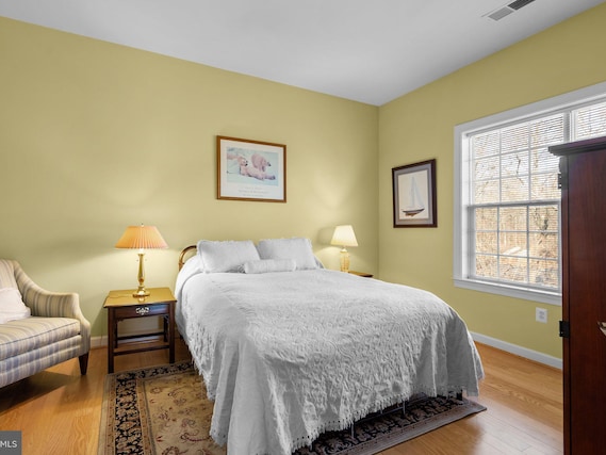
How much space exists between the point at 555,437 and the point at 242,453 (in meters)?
1.76

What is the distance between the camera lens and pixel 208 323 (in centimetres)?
200

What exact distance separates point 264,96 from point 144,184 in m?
1.74

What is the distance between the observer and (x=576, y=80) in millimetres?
2826

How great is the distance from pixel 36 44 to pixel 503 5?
3910mm

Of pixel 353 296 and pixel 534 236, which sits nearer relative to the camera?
pixel 353 296

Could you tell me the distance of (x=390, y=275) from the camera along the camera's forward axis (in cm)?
467

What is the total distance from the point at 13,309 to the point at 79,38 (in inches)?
96.3

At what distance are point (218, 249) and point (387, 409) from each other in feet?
6.49

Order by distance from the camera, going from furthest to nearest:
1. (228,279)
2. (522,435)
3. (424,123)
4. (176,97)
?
(424,123) → (176,97) → (228,279) → (522,435)

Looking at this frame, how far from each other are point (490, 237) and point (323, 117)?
243 centimetres

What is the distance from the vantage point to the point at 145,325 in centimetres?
330

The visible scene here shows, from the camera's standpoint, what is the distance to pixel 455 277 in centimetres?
378

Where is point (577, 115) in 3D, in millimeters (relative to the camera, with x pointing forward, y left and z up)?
(2881, -2268, 926)

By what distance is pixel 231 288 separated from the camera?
2.40 meters

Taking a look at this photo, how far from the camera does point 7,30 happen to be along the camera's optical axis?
9.07ft

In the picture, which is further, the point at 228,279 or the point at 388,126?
the point at 388,126

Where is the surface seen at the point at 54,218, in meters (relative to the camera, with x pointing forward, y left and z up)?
(2.93, 2.24, 0.08)

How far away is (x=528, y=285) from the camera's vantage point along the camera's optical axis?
3213mm

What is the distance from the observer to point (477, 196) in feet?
12.1

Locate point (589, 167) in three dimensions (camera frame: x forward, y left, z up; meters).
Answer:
(1.24, -1.02, 0.21)

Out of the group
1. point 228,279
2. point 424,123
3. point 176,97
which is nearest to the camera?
point 228,279

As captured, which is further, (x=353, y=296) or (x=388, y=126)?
(x=388, y=126)
